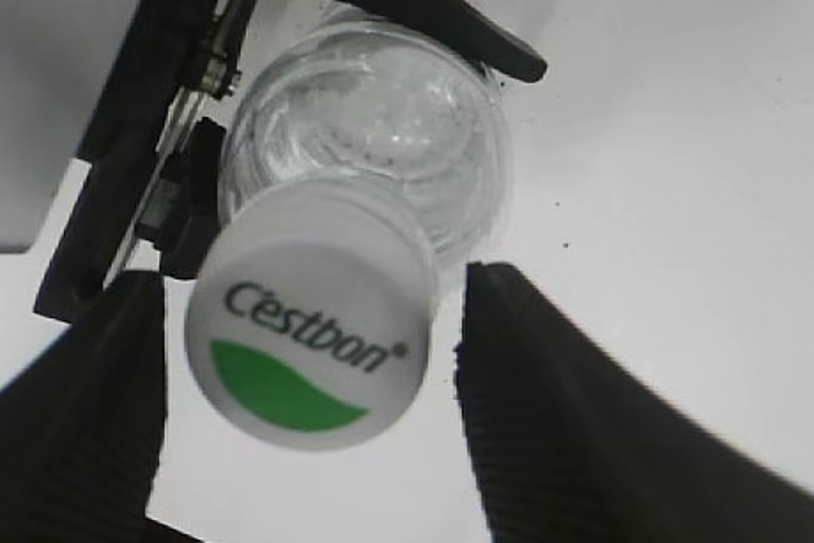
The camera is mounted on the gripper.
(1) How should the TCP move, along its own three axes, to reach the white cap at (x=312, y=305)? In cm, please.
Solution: Left by 0.0 centimetres, up by 1.1 centimetres and back by 0.9 centimetres.
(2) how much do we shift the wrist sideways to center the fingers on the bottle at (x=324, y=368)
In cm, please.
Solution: Right by 0.1 centimetres.
